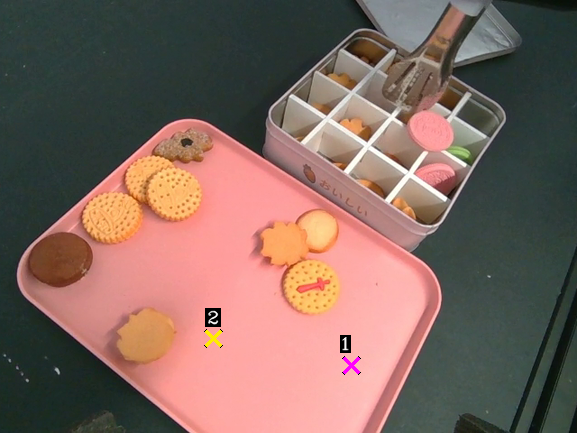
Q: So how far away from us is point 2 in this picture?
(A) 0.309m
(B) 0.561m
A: A
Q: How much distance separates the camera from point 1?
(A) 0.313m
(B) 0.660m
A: A
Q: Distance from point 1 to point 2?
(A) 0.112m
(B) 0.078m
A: A
